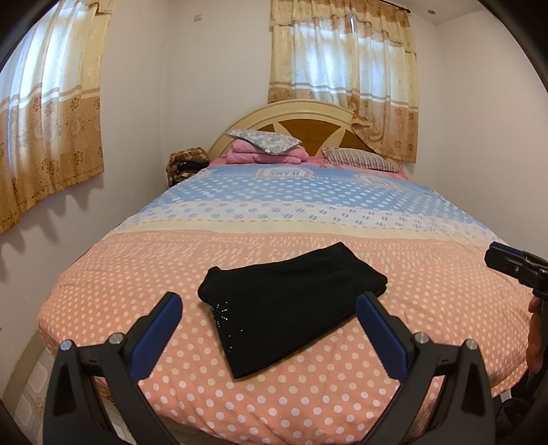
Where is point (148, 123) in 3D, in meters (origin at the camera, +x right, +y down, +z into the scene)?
(-1.083, -1.007, 1.491)

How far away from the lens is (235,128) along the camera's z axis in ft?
5.741

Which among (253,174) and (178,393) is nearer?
(178,393)

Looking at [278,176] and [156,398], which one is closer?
[156,398]

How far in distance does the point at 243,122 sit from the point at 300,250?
167.7 cm

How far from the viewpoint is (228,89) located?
5.262 feet

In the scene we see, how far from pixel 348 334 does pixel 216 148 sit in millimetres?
1920

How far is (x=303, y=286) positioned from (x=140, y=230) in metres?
0.487

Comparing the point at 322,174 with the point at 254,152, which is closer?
the point at 322,174

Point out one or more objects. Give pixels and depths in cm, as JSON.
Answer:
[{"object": "headboard", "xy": [308, 116], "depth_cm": 164.3}, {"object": "patterned bag", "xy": [188, 164], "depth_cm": 159.3}, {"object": "pink folded blanket", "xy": [248, 157], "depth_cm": 138.7}, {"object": "bed", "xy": [102, 291], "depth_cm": 29.8}]

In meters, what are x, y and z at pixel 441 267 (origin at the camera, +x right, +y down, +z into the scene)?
(0.393, 0.076, 0.350)

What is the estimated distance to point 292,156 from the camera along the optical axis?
1.431 metres

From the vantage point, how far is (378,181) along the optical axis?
1123 mm

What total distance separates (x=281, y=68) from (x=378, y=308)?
2072 millimetres

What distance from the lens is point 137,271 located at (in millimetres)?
360

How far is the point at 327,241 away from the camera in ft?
1.605

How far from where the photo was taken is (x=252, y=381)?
201mm

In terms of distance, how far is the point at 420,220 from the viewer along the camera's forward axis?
61.9cm
